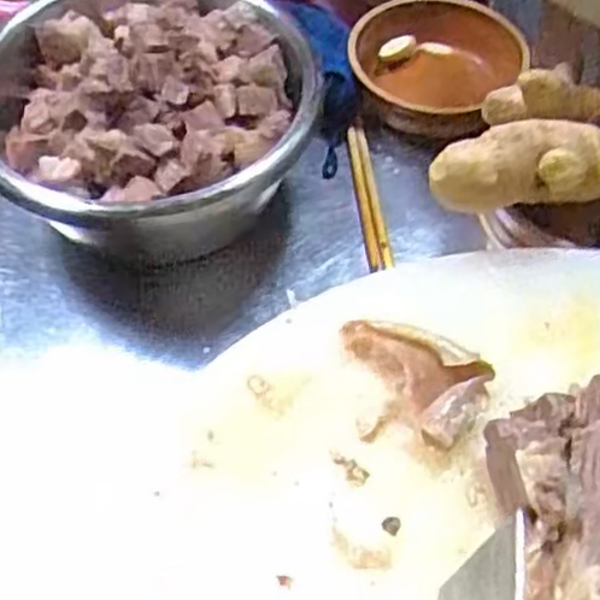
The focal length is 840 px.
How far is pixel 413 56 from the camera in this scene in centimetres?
58.8

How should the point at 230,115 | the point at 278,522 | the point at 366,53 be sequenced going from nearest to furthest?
the point at 278,522
the point at 230,115
the point at 366,53

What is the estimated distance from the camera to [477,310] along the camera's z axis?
374mm

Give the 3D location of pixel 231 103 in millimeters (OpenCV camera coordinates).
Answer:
(-38, -109, 469)

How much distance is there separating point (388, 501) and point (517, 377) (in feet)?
0.258

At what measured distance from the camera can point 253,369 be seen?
367 mm

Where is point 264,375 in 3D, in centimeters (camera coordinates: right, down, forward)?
(-1.5, 3.3, 36.5)

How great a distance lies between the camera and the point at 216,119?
45.7 centimetres

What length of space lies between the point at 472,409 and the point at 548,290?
0.075 meters

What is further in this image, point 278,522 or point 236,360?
point 236,360

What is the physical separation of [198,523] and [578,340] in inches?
7.16

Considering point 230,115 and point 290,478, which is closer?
point 290,478

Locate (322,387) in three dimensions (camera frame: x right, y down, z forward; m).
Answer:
(0.010, 0.038, 0.360)

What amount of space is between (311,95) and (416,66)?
6.33 inches

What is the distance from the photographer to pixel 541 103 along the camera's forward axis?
42.5 centimetres

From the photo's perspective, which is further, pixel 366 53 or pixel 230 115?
pixel 366 53

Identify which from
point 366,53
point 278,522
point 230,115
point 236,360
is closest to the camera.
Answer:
point 278,522

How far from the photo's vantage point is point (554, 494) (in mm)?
303

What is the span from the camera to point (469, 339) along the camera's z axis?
1.197 ft

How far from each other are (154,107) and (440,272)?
178 millimetres

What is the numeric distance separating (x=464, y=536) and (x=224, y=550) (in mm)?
93

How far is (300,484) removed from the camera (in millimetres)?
335

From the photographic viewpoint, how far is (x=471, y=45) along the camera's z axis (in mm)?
590
